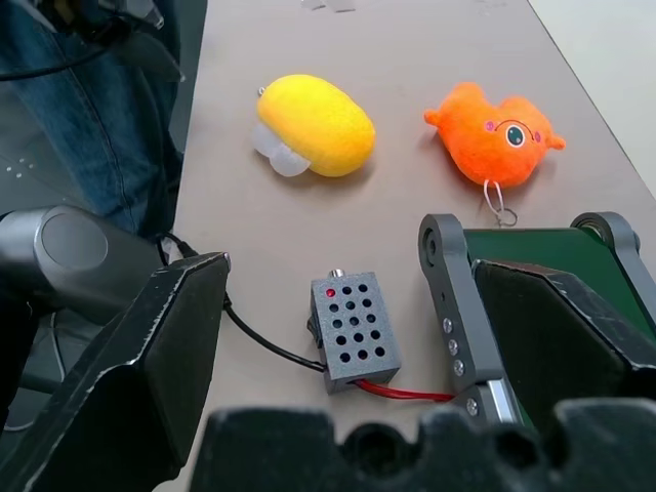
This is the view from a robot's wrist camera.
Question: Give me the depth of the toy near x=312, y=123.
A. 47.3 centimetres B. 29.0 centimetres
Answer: B.

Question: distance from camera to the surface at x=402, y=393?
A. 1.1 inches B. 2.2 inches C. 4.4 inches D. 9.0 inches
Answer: D.

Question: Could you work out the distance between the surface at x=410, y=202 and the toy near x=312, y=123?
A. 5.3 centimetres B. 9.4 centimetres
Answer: B.

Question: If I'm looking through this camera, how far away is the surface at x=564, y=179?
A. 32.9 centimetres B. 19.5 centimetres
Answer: A.

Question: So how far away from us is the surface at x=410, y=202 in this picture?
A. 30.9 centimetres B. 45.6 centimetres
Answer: A.

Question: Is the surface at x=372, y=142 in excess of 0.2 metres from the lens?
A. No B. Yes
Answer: B.

